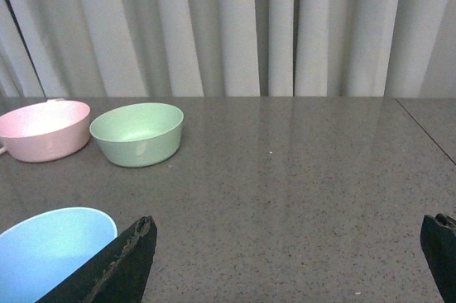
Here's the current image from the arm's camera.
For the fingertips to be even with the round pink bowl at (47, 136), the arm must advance 280mm.
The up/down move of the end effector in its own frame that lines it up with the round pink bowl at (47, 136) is 119mm down.
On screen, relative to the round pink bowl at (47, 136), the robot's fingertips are lower.
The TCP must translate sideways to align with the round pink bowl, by 262mm to the left.
